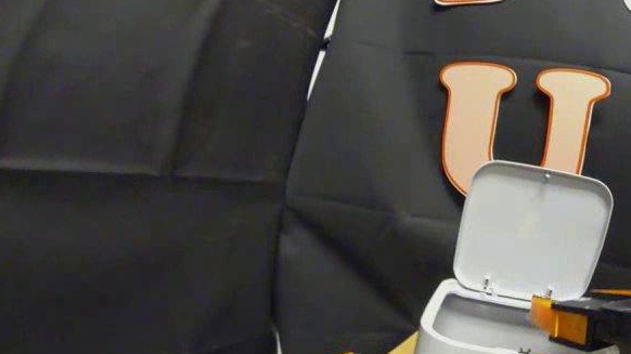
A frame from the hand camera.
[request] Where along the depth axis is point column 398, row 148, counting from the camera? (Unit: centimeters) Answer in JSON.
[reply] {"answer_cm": 74.5}
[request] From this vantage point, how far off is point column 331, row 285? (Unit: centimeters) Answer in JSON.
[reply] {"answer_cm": 83.3}
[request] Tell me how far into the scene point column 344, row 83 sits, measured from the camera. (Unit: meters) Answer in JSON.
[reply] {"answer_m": 0.797}
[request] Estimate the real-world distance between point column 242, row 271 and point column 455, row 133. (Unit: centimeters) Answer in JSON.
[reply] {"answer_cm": 58.4}
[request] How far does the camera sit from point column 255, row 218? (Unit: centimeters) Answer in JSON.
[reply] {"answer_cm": 78.4}
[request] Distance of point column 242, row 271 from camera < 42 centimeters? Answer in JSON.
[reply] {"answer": false}
